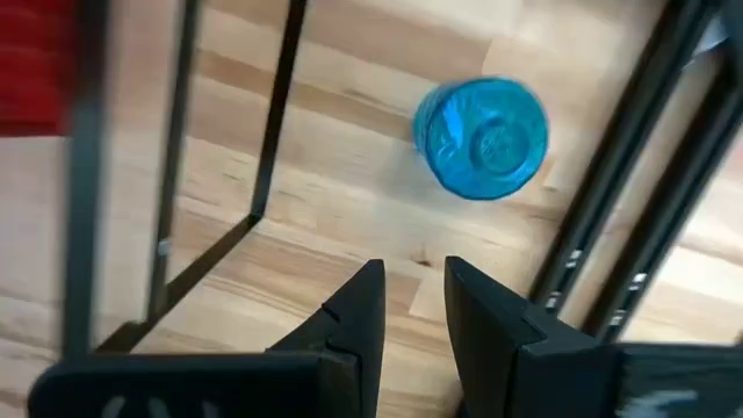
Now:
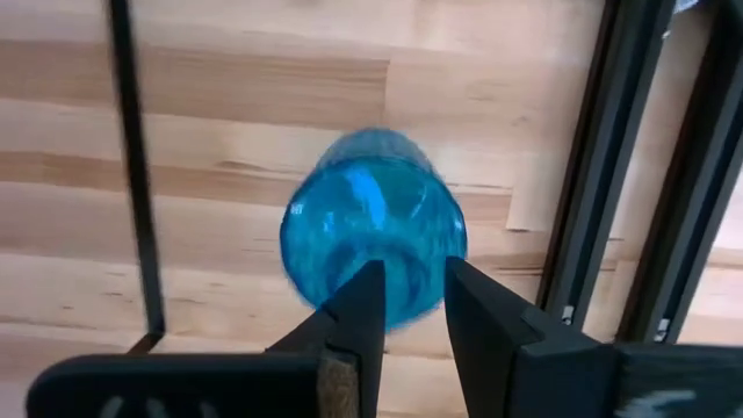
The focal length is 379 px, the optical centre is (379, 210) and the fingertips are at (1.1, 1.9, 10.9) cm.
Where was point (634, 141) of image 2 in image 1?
[647, 140]
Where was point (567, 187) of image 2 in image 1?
[593, 164]
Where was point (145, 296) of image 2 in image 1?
[256, 185]
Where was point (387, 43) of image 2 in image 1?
[493, 28]
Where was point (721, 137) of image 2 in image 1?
[705, 150]
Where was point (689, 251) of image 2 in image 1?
[664, 233]
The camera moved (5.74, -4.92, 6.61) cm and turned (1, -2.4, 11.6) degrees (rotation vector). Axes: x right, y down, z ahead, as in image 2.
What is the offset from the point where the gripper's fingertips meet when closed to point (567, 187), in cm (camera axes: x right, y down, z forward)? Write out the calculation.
In image 1: (593, 164)
Lens distortion: small
Without the rotation = (593, 164) rotated by (-1, 2.4, -11.6) degrees = (600, 125)
Shift in y = 125 − 187 = -62 px
Pixels from centre = 125 − 210 = -85 px
Depth = (focal length × move down − pixels from centre × move ahead) ÷ shift = (379 × (-4.92) − (-85) × 6.61) ÷ (-62) = (-1864.68 − (-561.85)) ÷ (-62) = -1302.83 ÷ (-62) = 21.0 cm
Right of the camera = (x − centre x) × depth ÷ focal length = (567 − 379) × 21.0 ÷ 379 = 10.4 cm
Down from the camera = (y − centre y) × depth ÷ focal length = (187 − 210) × 21.0 ÷ 379 = -1.3 cm
Offset = (right, down, depth) − fingertips = (10.4, -1.3, 21.0) − (1.1, 1.9, 10.9) = (9.3, -3.2, 10.1) cm
Is that point where the fingertips would close? no
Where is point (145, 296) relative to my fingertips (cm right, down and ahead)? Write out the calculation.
In image 1: (256, 185)
Lens distortion: small
Without the rotation = (256, 185) rotated by (-1, 2.4, -11.6) degrees = (271, 215)
Shift in x = 271 − 145 = 126 px
Pixels from centre = 271 − 379 = -108 px
Depth = (focal length × move right − pixels from centre × move ahead) ÷ shift = (379 × 5.74 − (-108) × 6.61) ÷ 126 = (2175.46 − (-713.88)) ÷ 126 = 2889.34 ÷ 126 = 22.9 cm
Right of the camera ≈ -14.3 cm
Down from the camera ≈ 5.3 cm
Offset = (right, down, depth) − fingertips = (-14.3, 5.3, 22.9) − (1.1, 1.9, 10.9) = (-15.4, 3.4, 12.0) cm
Is that point where the fingertips would close? no
